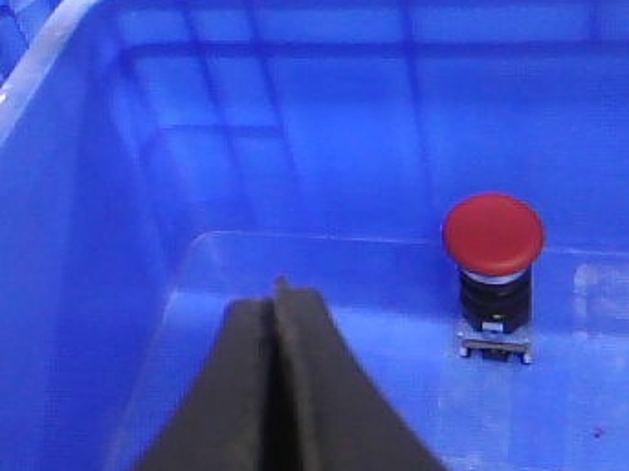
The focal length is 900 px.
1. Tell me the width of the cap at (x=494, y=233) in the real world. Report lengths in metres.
around 0.038 m
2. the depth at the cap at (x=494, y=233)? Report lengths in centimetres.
around 35.5 cm
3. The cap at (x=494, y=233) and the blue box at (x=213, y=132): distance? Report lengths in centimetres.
around 14.2 cm
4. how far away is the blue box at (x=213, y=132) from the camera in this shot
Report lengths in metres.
around 0.431 m
